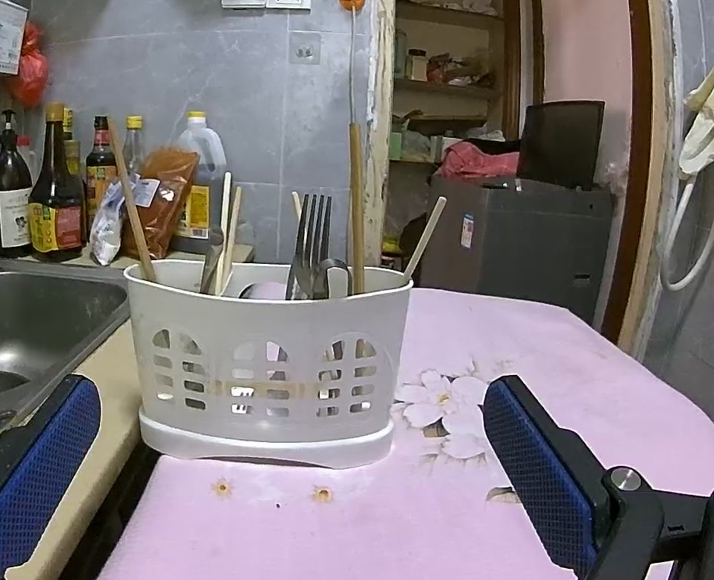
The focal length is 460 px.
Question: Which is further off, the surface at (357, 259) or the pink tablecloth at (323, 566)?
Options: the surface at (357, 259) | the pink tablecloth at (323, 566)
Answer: the surface at (357, 259)

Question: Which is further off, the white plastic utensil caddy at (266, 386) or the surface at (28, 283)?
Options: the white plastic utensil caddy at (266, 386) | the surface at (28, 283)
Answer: the surface at (28, 283)

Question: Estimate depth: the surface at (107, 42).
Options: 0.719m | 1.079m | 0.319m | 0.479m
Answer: 0.719m

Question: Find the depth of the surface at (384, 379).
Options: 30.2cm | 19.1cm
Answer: 30.2cm

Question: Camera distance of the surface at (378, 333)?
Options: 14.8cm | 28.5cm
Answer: 28.5cm

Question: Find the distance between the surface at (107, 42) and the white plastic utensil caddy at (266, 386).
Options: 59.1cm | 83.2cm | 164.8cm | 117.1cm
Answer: 83.2cm

